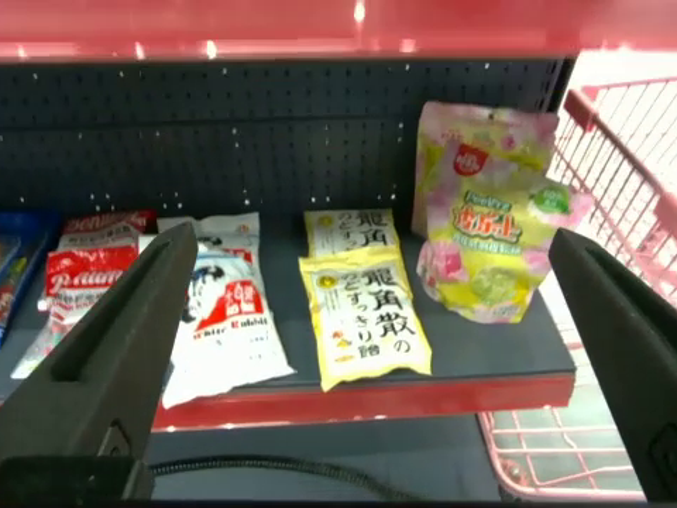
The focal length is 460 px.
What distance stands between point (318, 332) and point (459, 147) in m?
0.256

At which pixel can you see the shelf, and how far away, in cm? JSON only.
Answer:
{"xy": [512, 353], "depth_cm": 52.3}

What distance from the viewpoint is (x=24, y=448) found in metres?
0.067

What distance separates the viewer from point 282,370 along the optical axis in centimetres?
48.3

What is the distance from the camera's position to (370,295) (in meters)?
0.543

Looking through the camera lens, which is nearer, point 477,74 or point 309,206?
point 477,74

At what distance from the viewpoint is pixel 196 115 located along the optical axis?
559 millimetres

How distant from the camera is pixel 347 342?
1.654ft

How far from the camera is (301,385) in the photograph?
0.479 meters

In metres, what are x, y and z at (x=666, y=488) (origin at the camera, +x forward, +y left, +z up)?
(0.081, -0.058, -0.041)

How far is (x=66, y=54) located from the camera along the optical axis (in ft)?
0.718

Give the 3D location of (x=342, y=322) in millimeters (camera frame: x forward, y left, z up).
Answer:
(521, -4, -77)

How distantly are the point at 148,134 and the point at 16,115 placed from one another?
147 millimetres

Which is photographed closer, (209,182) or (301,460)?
(209,182)

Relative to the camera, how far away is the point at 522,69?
1.788ft

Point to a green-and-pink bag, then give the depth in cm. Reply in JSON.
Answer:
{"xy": [491, 212], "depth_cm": 48.3}

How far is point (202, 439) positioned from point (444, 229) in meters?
0.552

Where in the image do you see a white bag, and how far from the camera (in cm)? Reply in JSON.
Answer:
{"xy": [223, 318], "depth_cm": 48.7}

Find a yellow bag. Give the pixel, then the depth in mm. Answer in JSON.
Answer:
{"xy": [364, 311], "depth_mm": 529}

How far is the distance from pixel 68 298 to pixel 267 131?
29.9cm

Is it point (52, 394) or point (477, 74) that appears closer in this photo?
point (52, 394)
